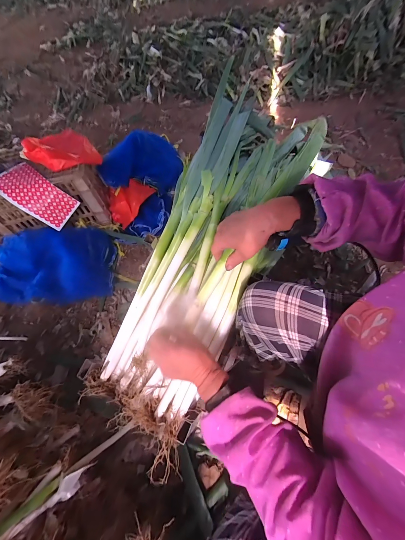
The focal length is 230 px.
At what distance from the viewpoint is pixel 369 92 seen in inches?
61.39

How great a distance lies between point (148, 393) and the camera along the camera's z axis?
0.497 meters

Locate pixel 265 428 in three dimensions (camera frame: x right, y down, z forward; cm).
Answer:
(8.3, 21.1, 30.9)

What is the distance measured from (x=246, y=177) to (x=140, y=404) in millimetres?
574

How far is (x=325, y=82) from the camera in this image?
5.362 ft

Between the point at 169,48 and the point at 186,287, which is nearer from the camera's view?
the point at 186,287

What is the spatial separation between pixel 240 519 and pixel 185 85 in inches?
91.79

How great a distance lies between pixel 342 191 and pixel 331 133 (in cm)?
145.9

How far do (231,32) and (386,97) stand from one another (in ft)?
4.678

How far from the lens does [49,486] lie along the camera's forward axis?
0.510 m

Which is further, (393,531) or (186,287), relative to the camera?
(186,287)

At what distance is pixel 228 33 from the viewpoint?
2024mm

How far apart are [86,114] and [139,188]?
1233mm

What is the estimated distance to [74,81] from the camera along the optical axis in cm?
212.1

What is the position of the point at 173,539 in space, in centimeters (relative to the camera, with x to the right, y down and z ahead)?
(-7.1, 66.2, 57.2)

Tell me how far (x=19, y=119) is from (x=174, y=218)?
2.095m

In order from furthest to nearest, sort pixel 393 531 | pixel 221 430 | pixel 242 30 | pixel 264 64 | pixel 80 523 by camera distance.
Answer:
pixel 242 30, pixel 264 64, pixel 80 523, pixel 221 430, pixel 393 531

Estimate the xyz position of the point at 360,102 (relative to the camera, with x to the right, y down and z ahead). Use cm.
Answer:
(104.2, -110.6, 153.7)

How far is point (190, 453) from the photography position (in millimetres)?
709

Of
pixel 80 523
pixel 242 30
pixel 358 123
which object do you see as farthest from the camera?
pixel 242 30

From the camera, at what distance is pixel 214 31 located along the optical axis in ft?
6.718

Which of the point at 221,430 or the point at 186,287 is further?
the point at 186,287

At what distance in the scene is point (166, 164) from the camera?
1.198 metres
